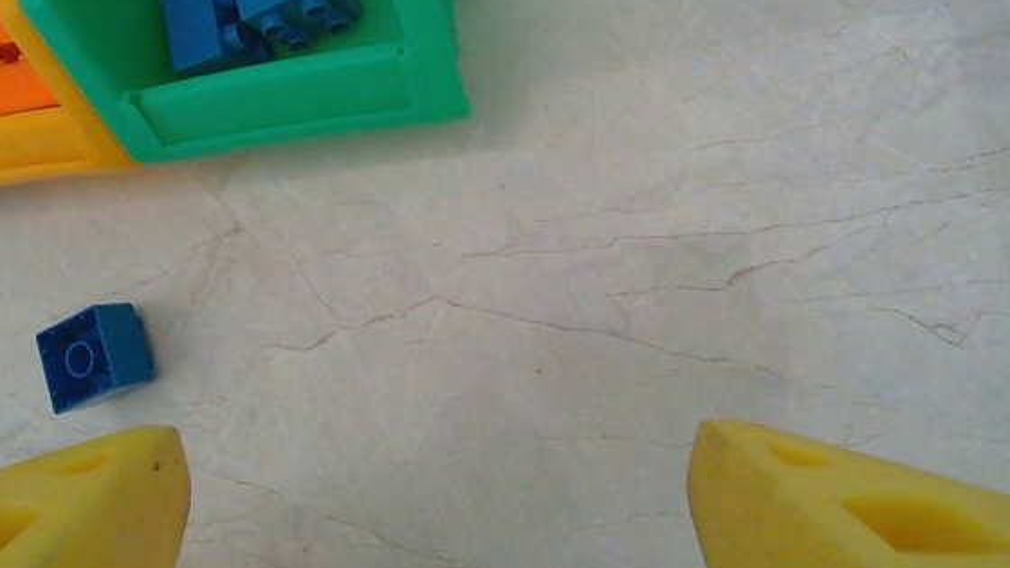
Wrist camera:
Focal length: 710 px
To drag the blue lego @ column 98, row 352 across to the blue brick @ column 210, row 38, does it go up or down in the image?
up
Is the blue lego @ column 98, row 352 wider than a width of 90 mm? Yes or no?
No.
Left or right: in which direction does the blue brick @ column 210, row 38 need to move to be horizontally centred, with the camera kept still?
right
